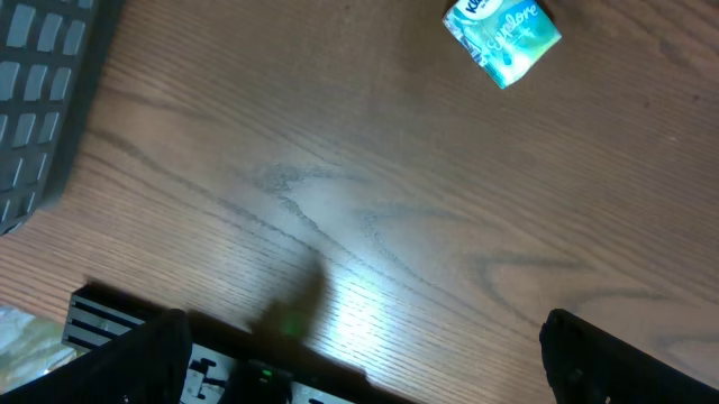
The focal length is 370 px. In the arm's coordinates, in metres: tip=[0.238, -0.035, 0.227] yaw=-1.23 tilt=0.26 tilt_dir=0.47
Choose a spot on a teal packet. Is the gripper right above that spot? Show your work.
Teal packet: pixel (506, 31)
Where the gripper would land: (369, 187)
Gap right in the picture ≈ 0.099 m
Gap up in the picture ≈ 0.125 m
Picture right, in the arm's axes = (cos(yaw), sin(yaw)) = (cos(-1.23), sin(-1.23)) = (0.334, -0.942)
Picture up, in the arm's axes = (-sin(yaw), cos(yaw)) = (0.942, 0.334)
Move = gap right × picture right + gap up × picture up = 0.099 × (0.334, -0.942) + 0.125 × (0.942, 0.334) = (0.151, -0.052) m
Target = tip + move = (0.238, -0.035) + (0.151, -0.052) = (0.389, -0.087) m
Distance to move = √(0.151² + (-0.052)²) = 0.160 m
Lined up (within 0.02 m)? 0.160 ≥ 0.02, so no
